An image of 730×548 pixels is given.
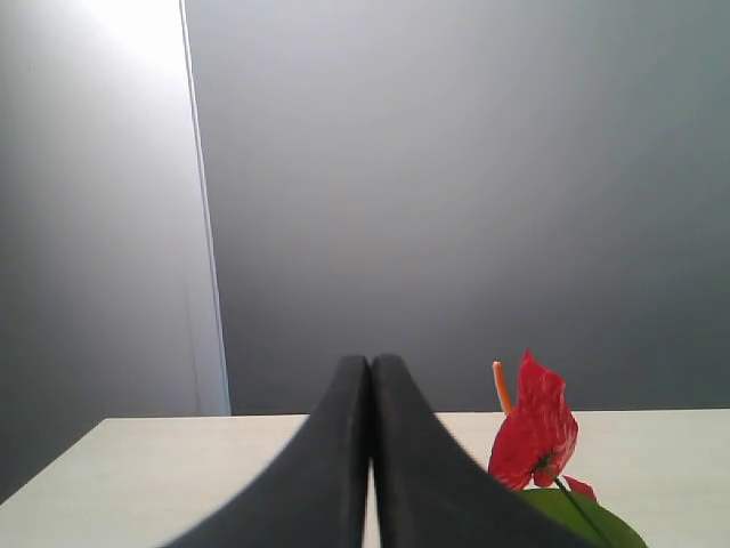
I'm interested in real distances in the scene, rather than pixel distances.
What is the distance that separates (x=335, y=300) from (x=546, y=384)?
60.3cm

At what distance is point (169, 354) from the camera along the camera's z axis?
0.953 meters

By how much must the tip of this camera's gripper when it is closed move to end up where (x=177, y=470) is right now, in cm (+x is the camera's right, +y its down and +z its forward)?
(-21.2, 21.9, 52.1)

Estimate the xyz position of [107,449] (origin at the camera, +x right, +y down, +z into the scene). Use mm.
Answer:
(-311, 244, 691)

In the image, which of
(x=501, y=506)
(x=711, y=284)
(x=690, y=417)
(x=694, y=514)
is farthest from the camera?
(x=711, y=284)

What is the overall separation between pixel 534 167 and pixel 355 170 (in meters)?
0.255

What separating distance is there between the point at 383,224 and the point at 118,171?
15.64 inches

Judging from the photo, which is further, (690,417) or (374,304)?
(374,304)

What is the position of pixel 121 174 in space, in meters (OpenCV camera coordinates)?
(-0.354, -0.109, 0.828)

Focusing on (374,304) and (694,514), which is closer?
(694,514)

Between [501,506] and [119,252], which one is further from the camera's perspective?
[119,252]

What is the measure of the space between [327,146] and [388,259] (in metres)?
0.197

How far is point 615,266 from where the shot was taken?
2.788 ft

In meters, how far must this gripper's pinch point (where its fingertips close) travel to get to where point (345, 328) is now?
0.802

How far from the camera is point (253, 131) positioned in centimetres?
78.8

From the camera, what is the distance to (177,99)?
76.4 centimetres

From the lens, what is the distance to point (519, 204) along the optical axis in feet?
2.697

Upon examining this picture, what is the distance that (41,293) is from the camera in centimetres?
91.4

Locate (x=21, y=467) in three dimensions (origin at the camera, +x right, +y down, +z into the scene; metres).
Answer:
(-0.634, 0.406, 1.051)

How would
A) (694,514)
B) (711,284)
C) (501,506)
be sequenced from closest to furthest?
(501,506), (694,514), (711,284)

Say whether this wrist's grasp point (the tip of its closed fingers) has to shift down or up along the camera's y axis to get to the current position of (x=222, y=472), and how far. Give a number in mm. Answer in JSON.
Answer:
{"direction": "down", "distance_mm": 217}

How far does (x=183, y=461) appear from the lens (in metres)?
0.655

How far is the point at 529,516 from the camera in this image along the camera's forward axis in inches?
2.43

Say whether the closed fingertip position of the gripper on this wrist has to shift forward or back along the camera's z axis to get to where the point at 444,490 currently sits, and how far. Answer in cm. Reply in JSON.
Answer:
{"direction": "back", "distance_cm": 5.1}

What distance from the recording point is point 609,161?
2.594 feet

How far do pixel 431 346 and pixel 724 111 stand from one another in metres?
0.528

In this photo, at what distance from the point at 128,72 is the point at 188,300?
0.359 meters
